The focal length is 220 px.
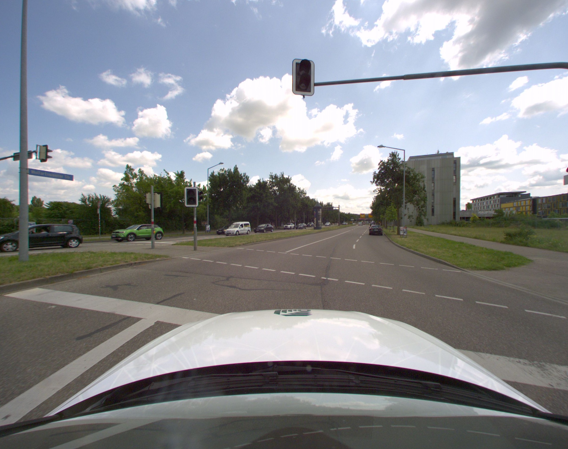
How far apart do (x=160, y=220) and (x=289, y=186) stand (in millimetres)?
29367

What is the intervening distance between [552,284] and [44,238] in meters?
21.9

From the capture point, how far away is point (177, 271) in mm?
6748

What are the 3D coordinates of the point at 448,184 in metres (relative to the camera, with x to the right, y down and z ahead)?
(56.23, -13.38, 75.33)

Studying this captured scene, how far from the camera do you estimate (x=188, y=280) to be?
5.75 metres

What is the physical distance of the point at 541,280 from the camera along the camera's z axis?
6.29 metres

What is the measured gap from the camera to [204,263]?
812 centimetres

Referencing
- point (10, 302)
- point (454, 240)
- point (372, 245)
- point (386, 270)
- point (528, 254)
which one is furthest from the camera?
point (454, 240)

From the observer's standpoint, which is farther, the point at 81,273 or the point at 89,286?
the point at 81,273

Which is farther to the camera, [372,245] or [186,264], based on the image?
[372,245]

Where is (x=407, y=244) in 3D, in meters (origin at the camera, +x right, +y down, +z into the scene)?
(8.74, 1.38, 15.64)

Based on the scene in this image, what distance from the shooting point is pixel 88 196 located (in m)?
25.2

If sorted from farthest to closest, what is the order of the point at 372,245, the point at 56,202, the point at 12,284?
the point at 56,202, the point at 372,245, the point at 12,284

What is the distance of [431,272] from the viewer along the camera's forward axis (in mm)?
7356

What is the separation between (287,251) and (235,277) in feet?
18.9

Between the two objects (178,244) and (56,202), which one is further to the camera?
(56,202)

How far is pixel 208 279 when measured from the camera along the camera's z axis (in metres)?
5.91

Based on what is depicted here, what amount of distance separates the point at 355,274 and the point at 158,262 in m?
6.84

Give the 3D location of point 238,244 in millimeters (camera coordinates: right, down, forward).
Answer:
(-2757, 1220, 13765)

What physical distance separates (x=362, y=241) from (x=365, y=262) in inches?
435

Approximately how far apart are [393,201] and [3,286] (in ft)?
104

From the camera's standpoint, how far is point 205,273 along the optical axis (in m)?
6.53

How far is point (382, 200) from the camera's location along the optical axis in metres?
54.5
